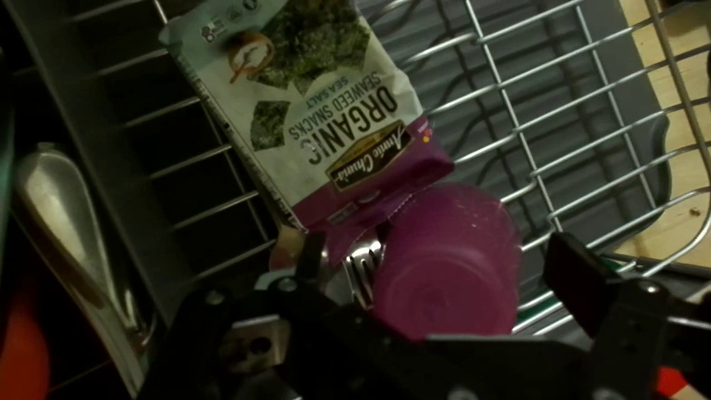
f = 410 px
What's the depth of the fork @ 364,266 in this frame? Depth: 23.1 centimeters.
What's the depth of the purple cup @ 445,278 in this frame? Depth: 15.9 centimeters.
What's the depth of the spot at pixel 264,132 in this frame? Depth: 19.5 centimeters.
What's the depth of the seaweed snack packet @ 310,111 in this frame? Depth: 19.8 centimeters.
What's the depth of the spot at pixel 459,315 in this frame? Depth: 16.1 centimeters.
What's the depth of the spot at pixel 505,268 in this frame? Depth: 16.4 centimeters.
